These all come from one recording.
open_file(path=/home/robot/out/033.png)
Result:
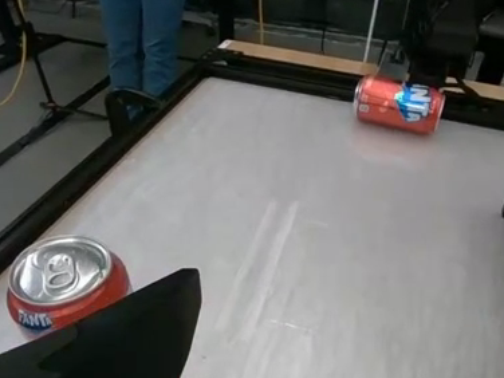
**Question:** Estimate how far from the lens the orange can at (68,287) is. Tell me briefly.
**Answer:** Depth: 25.1 cm.

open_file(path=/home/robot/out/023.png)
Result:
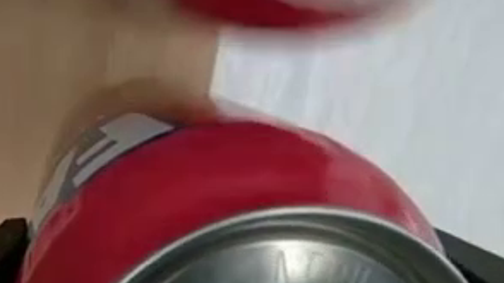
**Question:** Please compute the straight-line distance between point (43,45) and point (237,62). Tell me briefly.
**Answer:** roughly 8.9 cm

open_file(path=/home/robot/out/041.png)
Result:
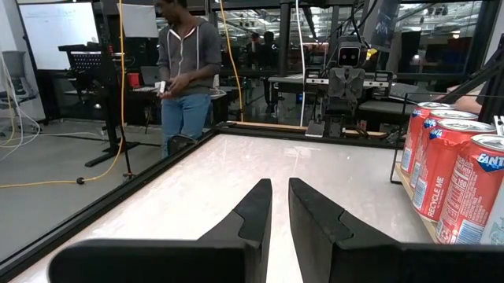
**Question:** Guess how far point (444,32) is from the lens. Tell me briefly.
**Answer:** I'd estimate 311.0 cm.

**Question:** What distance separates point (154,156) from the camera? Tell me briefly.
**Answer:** Approximately 275.3 cm.

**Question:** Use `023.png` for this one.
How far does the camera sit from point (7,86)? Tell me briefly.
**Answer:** Roughly 17.4 cm from the viewpoint.

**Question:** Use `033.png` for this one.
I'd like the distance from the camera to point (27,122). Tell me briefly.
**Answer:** I'd estimate 223.3 cm.

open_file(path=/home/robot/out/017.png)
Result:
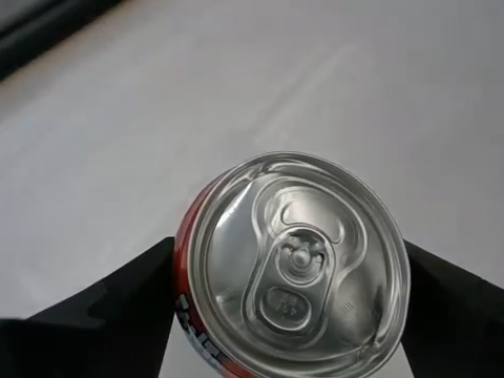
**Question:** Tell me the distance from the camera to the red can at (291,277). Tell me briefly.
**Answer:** The red can at (291,277) sits about 8.1 cm away.

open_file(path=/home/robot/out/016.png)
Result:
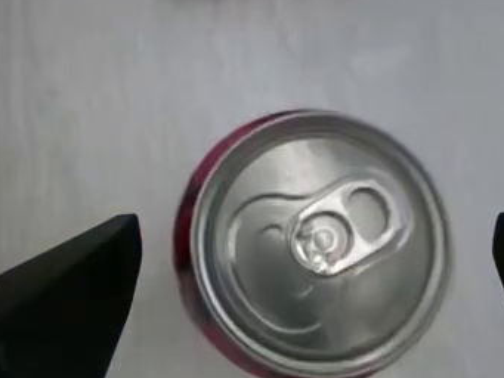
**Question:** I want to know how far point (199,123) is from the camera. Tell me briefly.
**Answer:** Estimated at 22.7 cm.

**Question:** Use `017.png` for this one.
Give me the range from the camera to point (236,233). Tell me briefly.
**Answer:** Roughly 8.6 cm.

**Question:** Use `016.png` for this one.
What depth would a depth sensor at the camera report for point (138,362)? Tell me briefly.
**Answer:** 21.0 cm or so.

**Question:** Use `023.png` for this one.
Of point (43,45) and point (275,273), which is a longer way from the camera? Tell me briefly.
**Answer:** It would be point (43,45).

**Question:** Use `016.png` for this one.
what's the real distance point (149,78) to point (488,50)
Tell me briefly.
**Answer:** 17.0 cm or so.

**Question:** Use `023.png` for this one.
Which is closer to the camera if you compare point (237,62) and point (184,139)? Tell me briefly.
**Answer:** Point (184,139) is closest.

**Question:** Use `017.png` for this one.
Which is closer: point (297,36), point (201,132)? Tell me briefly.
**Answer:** point (201,132)

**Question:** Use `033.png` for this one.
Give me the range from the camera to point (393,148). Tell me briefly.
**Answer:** It's 58.4 cm away.

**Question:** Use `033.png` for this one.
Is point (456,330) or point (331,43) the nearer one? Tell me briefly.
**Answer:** That would be point (456,330).

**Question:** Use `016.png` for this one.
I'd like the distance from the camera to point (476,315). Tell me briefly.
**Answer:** Depth: 21.6 cm.

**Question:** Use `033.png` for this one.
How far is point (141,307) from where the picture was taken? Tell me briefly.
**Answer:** 8.3 cm, roughly.

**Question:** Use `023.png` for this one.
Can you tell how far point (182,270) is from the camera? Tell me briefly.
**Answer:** It's 6.3 cm away.

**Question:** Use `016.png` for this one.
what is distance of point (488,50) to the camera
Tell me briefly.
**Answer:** About 23.7 cm.

